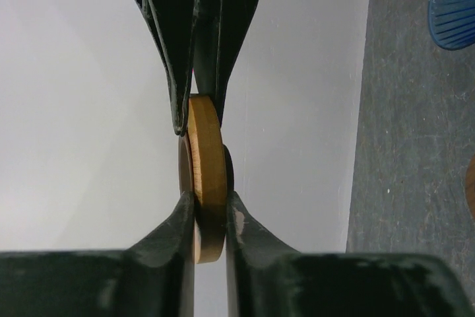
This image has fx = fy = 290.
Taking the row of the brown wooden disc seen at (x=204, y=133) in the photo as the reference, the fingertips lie below it.
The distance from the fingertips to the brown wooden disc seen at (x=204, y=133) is 3 centimeters.
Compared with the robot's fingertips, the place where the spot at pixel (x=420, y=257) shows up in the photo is lower.
